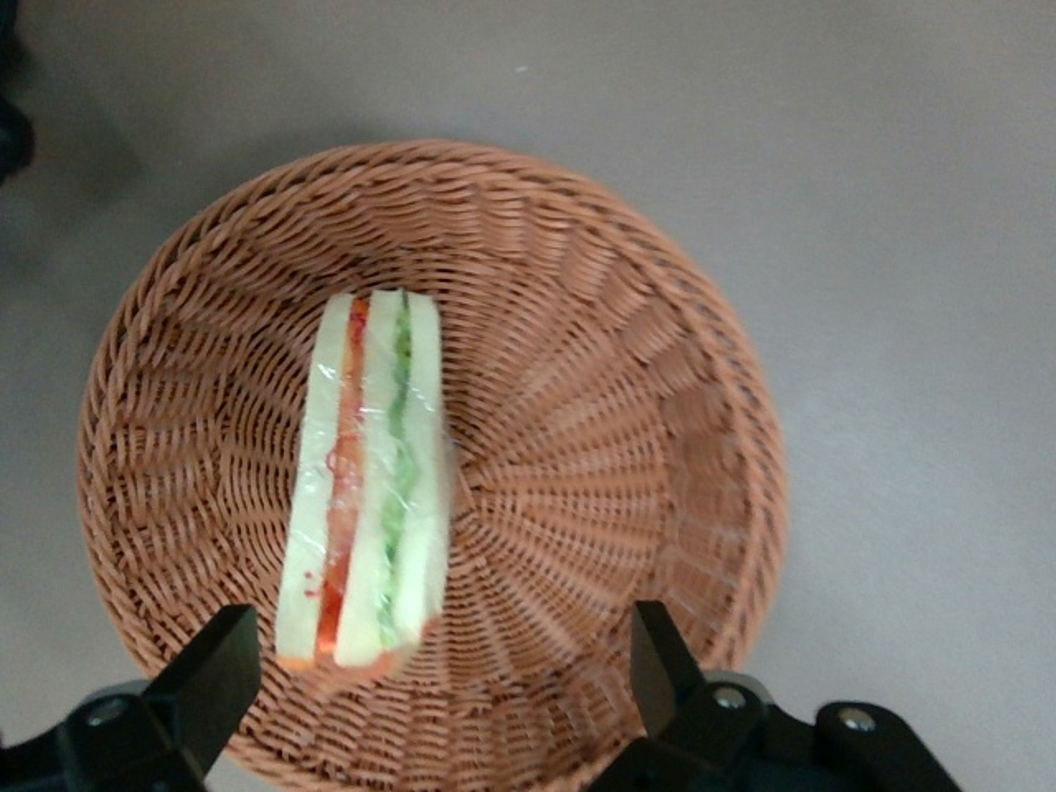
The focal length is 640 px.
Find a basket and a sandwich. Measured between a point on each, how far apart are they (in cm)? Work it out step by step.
Basket: at (627, 414), depth ≈ 29.1 cm
Sandwich: at (367, 480), depth ≈ 22.0 cm
Offset across the image ≈ 10.2 cm
Depth offset = 29.1 - 22.0 = 7.1 cm
Distance = √(offset across the image² + depth offset²) = √(10.2² + 7.1²) = 12.4 cm
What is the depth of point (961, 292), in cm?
29.1
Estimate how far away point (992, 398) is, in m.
0.298
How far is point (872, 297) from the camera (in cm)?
29.3
